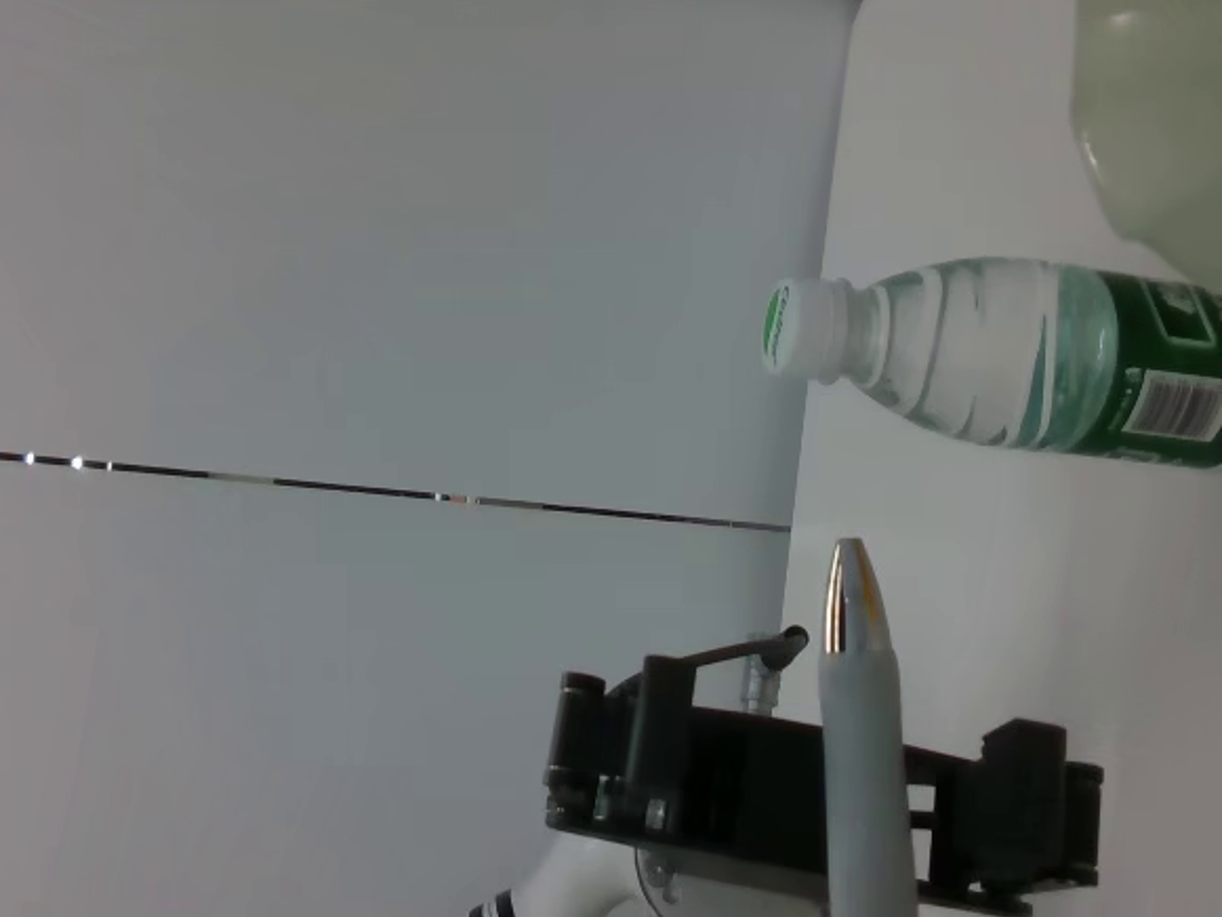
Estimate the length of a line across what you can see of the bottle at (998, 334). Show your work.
Real size ~ 5.8 cm
Edge pixels: (987, 445), (1006, 259)
Size in the image = sqrt((1006 - 987)**2 + (445 - 259)**2) = 187 px
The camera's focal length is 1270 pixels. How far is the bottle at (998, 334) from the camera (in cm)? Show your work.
Depth = focal length * real size / size in the image = 1270 * 5.8 / 187 = 39.4 cm
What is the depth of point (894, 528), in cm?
70.7
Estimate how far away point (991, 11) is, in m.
0.662
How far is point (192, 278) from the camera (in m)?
0.810
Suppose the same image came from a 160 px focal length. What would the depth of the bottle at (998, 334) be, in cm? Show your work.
Depth = focal length * real size / size in the image = 160 * 5.8 / 187 = 5.0 cm
